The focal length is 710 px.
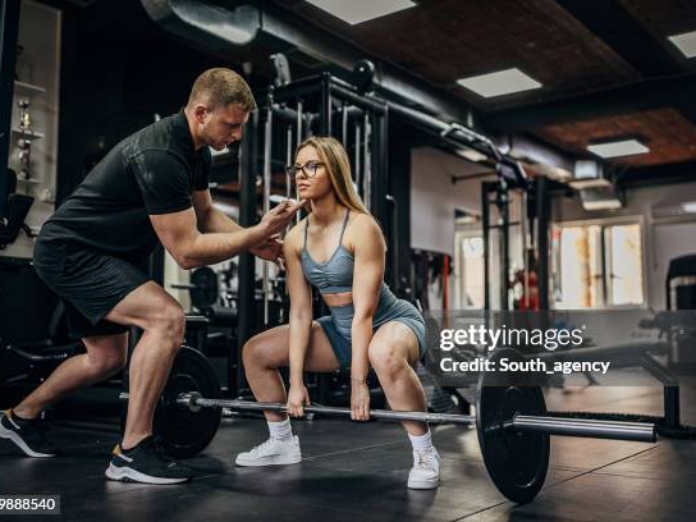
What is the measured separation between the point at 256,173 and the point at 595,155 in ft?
25.3

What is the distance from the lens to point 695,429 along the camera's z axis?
10.7 feet

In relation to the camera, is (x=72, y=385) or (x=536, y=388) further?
(x=72, y=385)

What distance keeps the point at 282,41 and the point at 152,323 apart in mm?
3887

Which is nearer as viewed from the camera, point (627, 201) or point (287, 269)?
point (287, 269)

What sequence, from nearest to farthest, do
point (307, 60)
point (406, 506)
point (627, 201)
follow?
point (406, 506), point (307, 60), point (627, 201)

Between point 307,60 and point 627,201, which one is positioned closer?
point 307,60

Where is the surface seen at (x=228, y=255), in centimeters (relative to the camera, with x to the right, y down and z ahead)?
(-38, -2, 223)

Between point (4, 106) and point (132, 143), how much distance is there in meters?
1.89

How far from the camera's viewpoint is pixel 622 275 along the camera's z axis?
12.1 metres

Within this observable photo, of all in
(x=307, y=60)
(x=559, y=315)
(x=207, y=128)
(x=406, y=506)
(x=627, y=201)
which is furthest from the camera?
(x=627, y=201)

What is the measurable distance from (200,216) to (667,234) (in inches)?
424

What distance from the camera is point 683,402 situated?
16.5 feet

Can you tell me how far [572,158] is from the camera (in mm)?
10727

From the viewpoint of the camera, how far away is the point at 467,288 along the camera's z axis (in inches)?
482

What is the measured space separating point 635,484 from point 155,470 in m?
1.49

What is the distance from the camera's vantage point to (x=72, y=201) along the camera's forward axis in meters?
2.35

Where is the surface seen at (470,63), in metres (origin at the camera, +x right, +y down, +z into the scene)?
(1.23, -1.99, 7.13)

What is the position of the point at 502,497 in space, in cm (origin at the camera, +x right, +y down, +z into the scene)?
(44, 67, 201)

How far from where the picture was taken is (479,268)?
1231cm

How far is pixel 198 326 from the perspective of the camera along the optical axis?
176 inches

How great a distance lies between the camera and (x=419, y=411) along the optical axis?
7.09 ft

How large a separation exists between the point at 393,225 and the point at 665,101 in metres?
4.33
